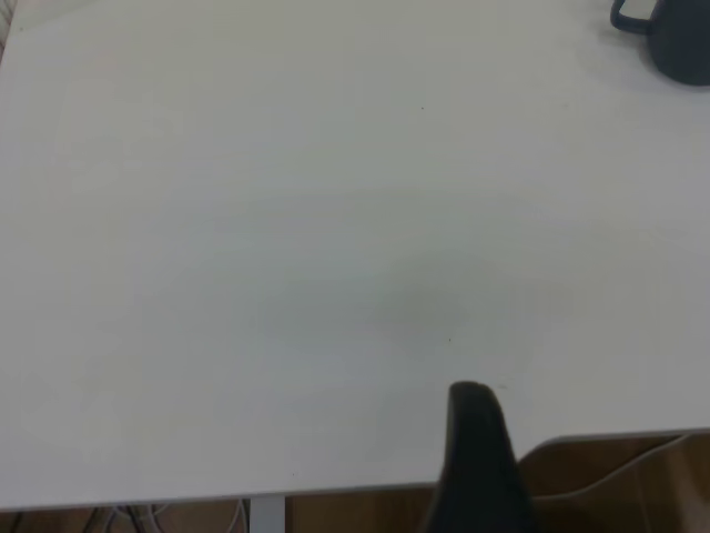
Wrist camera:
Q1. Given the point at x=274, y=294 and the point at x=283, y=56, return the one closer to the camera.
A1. The point at x=274, y=294

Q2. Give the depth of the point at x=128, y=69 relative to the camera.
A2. 61.1 cm

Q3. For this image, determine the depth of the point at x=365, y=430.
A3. 47.3 cm

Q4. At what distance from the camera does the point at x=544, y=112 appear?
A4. 57.0 cm

